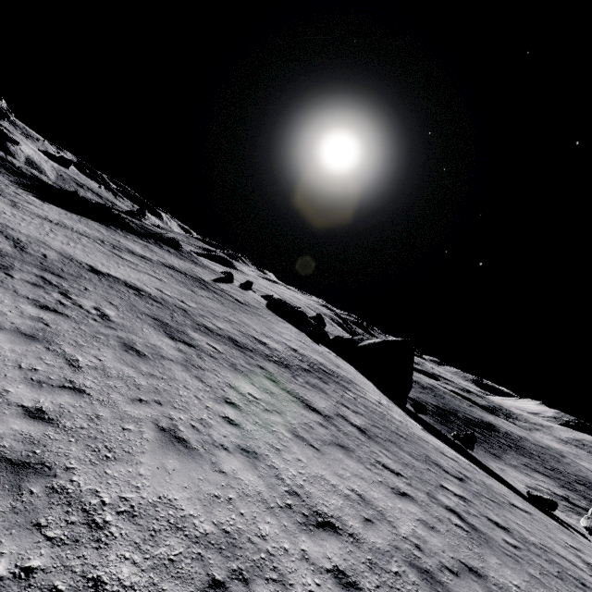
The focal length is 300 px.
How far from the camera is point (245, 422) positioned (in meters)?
8.23

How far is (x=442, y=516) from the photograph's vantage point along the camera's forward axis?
8.57 metres

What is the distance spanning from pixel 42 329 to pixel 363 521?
907 cm

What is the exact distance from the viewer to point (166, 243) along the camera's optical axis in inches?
1758

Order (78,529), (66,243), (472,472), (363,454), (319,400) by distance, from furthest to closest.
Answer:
(66,243) > (472,472) > (319,400) > (363,454) > (78,529)

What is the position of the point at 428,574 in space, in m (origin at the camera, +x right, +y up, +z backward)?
(2.70, -5.66, -6.01)

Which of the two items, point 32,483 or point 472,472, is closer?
point 32,483

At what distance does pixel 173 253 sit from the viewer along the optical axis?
40062mm

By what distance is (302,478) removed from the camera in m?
7.03

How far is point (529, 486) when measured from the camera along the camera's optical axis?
134 ft

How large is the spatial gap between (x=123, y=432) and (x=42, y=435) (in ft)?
4.09

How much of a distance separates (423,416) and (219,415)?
47498 millimetres

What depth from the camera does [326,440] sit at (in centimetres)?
964

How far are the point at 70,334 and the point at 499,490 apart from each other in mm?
18180

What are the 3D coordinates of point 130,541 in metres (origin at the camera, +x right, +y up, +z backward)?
(-2.14, -3.19, -3.84)

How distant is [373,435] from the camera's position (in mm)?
12266

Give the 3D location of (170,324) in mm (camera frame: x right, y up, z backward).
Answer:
(-5584, -1257, -13188)

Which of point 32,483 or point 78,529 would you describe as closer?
point 78,529

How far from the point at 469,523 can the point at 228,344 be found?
11.2 metres

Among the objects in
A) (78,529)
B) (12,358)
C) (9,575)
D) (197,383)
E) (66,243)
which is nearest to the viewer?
(9,575)

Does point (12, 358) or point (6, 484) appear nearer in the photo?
point (6, 484)

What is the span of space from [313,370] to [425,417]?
37.8 metres

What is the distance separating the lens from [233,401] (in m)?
9.03
